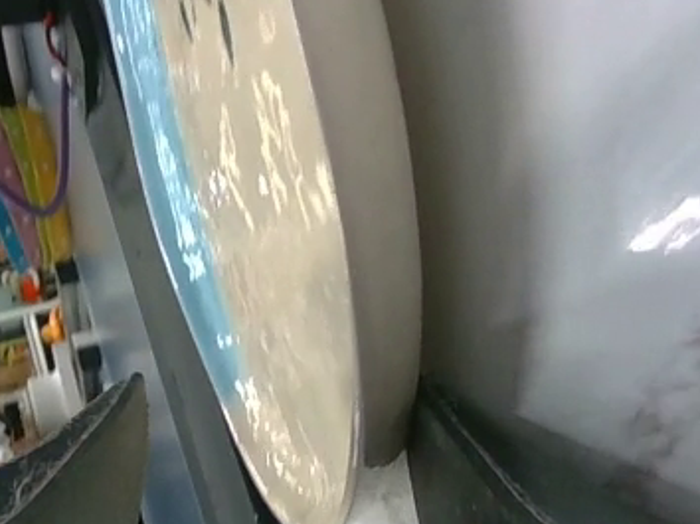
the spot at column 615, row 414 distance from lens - 4.1in.
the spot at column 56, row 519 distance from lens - 3.3in.
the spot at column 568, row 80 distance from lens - 3.9in.
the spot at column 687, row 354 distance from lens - 3.6in.
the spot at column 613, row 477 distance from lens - 4.2in.
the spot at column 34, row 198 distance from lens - 31.5in.
